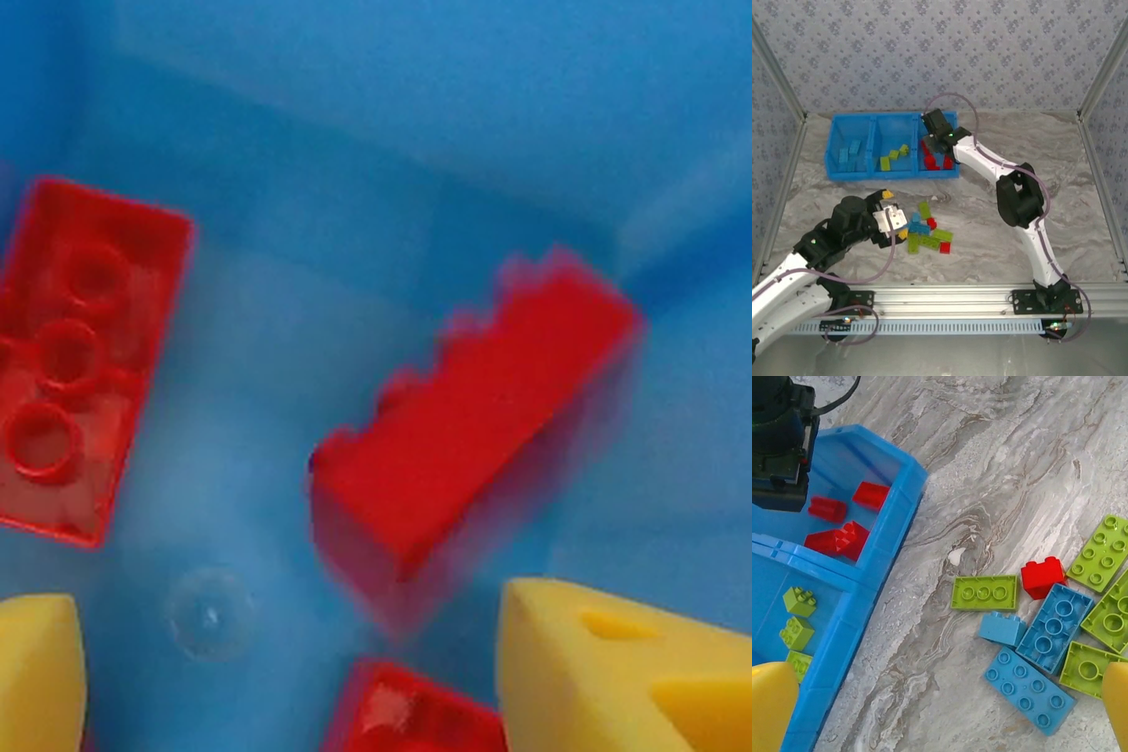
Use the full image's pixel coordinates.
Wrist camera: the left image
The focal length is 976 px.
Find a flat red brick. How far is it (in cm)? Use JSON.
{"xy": [63, 364], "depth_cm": 17.8}
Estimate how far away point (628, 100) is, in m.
0.181
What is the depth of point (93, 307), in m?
0.180
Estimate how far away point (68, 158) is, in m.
0.211
